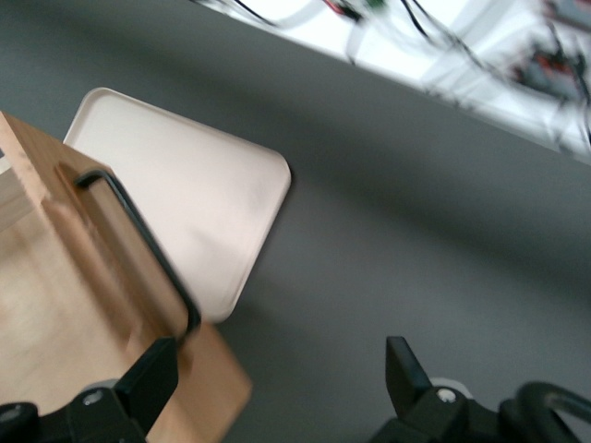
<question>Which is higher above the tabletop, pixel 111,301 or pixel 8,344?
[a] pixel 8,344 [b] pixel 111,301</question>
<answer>[b]</answer>
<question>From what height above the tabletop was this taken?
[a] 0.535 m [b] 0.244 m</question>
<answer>[a]</answer>
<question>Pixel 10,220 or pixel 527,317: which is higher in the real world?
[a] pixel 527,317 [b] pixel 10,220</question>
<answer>[b]</answer>
